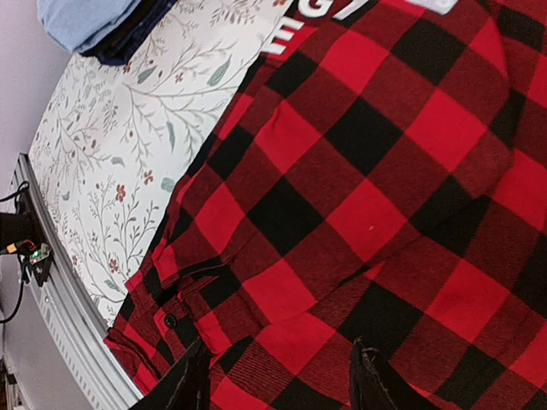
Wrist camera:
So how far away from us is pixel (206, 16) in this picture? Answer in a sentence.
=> Seen from the camera, pixel (206, 16) lies at a depth of 10.2 inches.
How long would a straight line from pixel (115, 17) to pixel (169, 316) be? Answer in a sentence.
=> The actual distance between pixel (115, 17) and pixel (169, 316) is close to 12.7 inches.
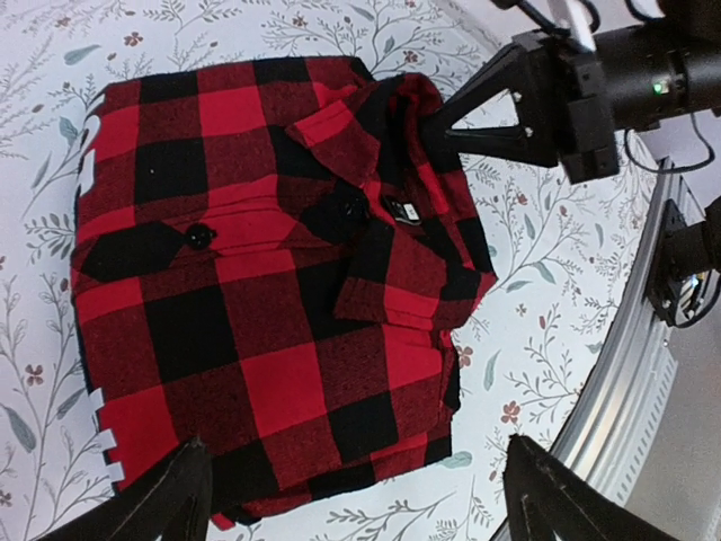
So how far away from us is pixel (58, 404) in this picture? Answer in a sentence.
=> Seen from the camera, pixel (58, 404) lies at a depth of 6.5 inches.
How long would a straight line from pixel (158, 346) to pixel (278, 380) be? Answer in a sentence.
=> The actual distance between pixel (158, 346) and pixel (278, 380) is close to 2.3 inches.
